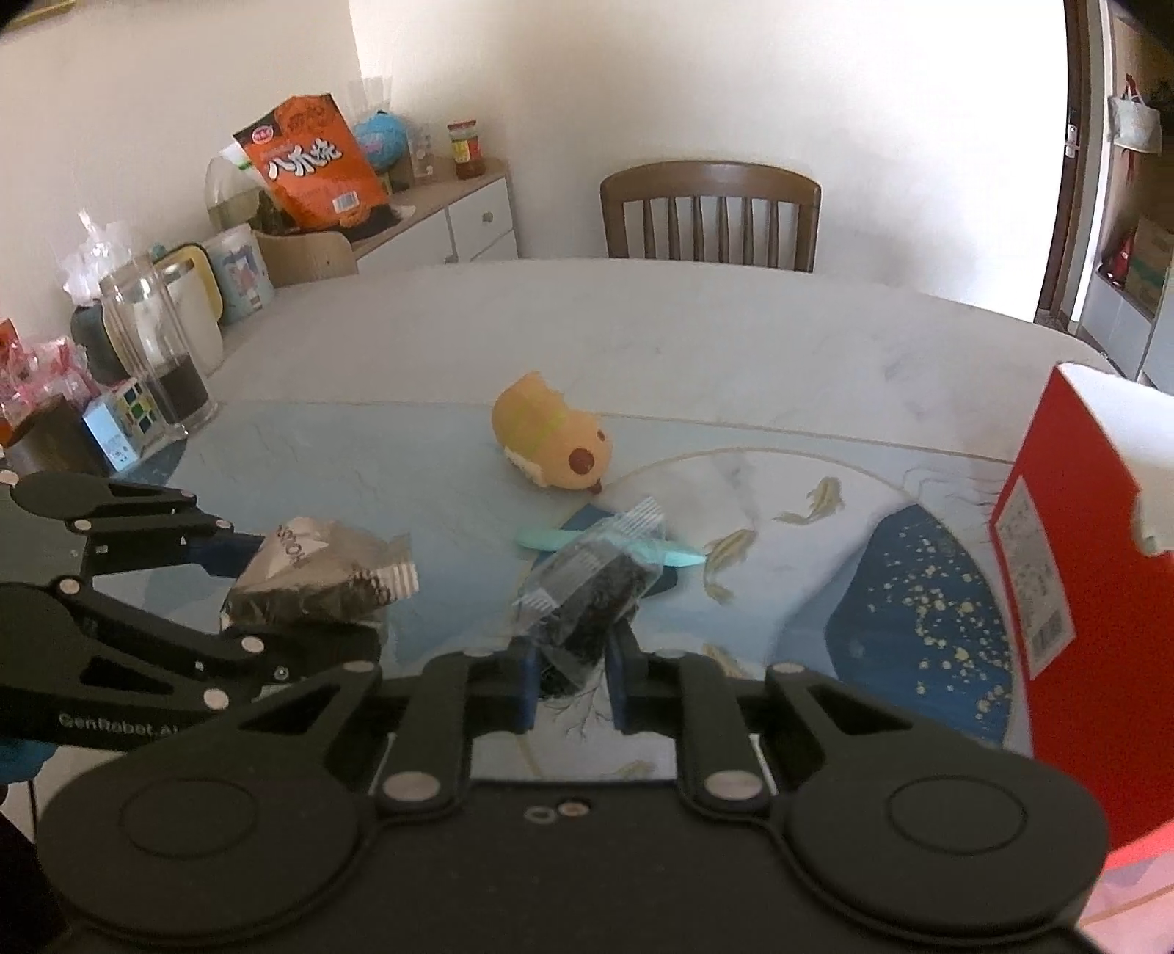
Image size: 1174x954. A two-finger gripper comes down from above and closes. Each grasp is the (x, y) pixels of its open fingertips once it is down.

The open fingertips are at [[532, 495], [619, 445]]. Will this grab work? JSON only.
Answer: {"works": true}

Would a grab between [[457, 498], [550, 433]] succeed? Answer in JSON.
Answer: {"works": false, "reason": "finger_hits_object"}

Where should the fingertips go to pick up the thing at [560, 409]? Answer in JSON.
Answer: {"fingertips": [[480, 440], [630, 445]]}

